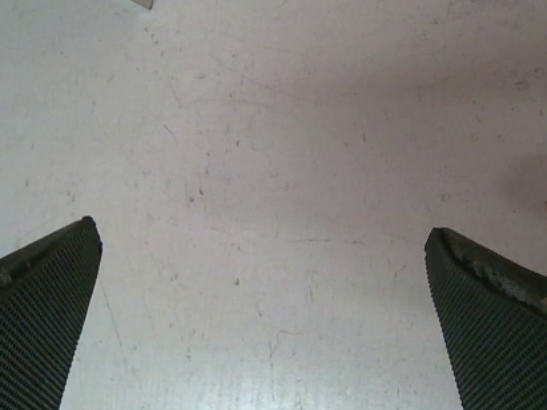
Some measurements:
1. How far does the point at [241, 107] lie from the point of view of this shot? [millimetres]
Roughly 234mm.
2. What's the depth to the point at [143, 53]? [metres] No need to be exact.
About 0.27m from the camera.
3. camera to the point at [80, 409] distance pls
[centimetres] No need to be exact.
The depth is 27cm.
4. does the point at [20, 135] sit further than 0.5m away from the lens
no
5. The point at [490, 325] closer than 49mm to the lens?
no
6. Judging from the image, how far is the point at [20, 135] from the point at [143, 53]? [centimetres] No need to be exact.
About 10cm apart.
